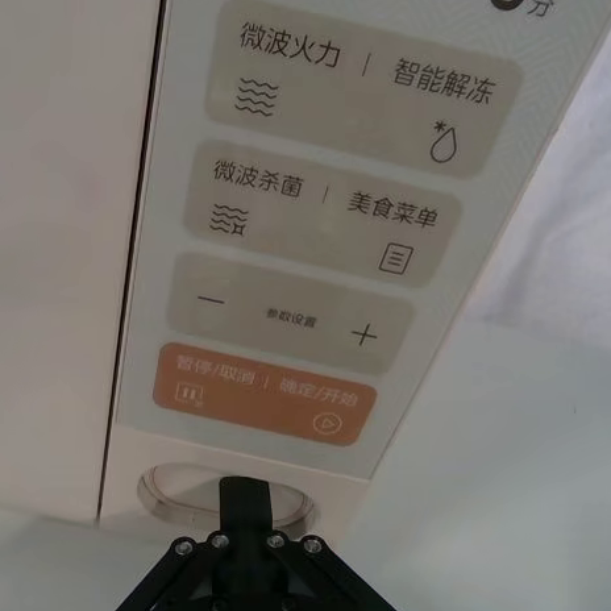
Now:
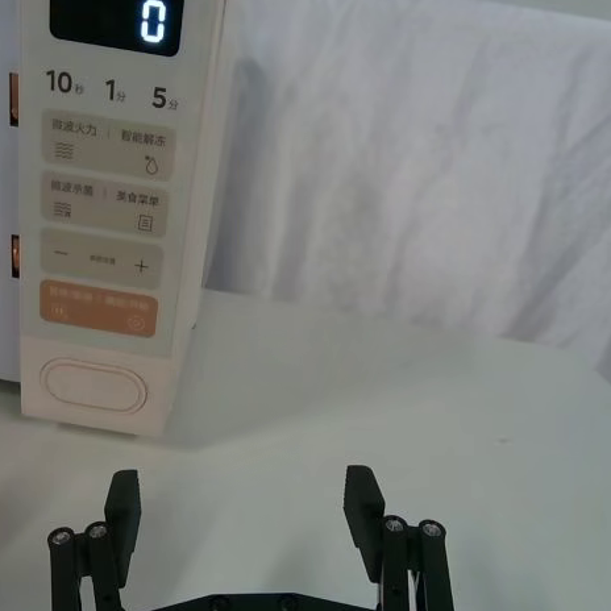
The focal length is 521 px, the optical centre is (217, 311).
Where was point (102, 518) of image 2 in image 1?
out of view
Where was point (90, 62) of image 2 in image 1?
out of view
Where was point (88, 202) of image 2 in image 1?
[287, 209]
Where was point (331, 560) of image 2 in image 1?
out of view
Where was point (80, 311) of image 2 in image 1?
[229, 398]
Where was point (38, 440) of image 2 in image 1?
[123, 564]
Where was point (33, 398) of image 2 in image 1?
[121, 509]
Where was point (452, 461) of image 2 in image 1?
out of view
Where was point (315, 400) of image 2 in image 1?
[487, 473]
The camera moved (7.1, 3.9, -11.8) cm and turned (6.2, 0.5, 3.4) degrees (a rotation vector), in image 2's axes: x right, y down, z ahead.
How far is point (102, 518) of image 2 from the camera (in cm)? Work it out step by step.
In image 1: out of view, so can't triangulate
Depth by eye ≈ 25.0 cm
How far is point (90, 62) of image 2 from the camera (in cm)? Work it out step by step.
In image 1: out of view, so can't triangulate
Depth by eye ≈ 20.9 cm
